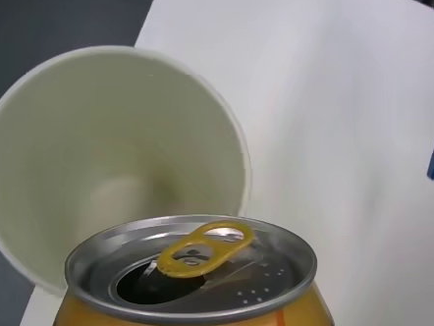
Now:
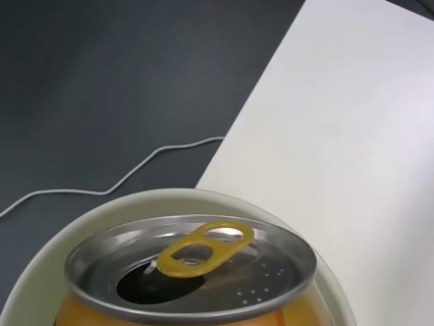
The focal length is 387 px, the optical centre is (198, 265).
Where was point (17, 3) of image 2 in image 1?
out of view
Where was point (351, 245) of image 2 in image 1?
[249, 140]
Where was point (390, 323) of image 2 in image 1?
[286, 197]
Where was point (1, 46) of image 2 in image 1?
out of view
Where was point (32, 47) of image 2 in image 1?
out of view
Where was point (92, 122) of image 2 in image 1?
out of view
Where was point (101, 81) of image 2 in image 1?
out of view
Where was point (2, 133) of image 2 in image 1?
out of view
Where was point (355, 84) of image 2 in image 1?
[236, 9]
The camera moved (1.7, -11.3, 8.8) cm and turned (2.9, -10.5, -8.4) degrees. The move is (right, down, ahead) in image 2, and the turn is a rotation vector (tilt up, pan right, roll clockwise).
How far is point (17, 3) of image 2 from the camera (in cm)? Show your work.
Match in image 1: out of view, so can't triangulate
Estimated depth ≈ 143.3 cm
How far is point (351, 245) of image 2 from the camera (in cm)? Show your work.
Match in image 1: (249, 140)
Lens distortion: small
Corrected for the turn = (249, 140) rotated by (-2.9, 10.5, 8.4) degrees = (339, 170)
Disparity in y = 170 - 245 = -75 px
Pixels from centre = 170 - 265 = -95 px
Depth = (focal length * move down - pixels from centre * move ahead) / disparity = (387 * (-11.3) - (-95) * 8.8) / (-75) = (-4373.1 - (-836)) / (-75) = -3537.1 / (-75) = 47.2 cm
